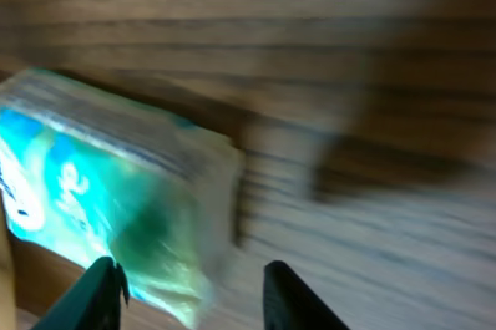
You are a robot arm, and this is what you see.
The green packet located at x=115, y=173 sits 0.032 metres from the gripper's fingertips.
